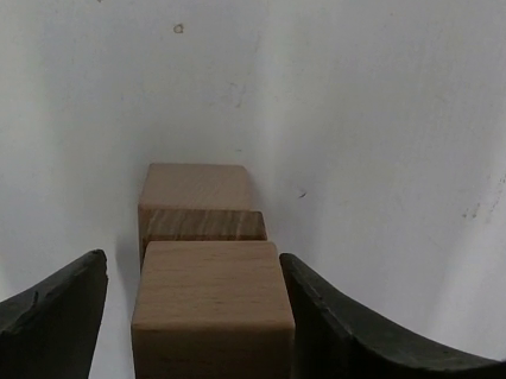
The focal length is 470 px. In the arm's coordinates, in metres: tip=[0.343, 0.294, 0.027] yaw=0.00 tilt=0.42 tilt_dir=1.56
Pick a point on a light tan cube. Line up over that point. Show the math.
Light tan cube: at (212, 332)
Spot straight below the gripper: (190, 262)
Gap right in the picture ≈ 0.007 m
Gap up in the picture ≈ 0.024 m (measured in the arm's xy plane; from this camera angle, the point appears below the landing spot)
Picture right, in the arm's axes = (cos(yaw), sin(yaw)) = (cos(0.00), sin(0.00)) = (1.000, 0.000)
Picture up, in the arm's axes = (-sin(yaw), cos(yaw)) = (0.000, 1.000)
Move = gap right × picture right + gap up × picture up = 0.007 × (1.000, 0.000) + 0.024 × (0.000, 1.000) = (0.007, 0.024) m
Goal = tip + move = (0.343, 0.294) + (0.007, 0.024) = (0.350, 0.318) m
Distance to move = √(0.007² + 0.024²) = 0.025 m
Lined up before moving (within 0.02 m)? 0.025 ≥ 0.02, so no
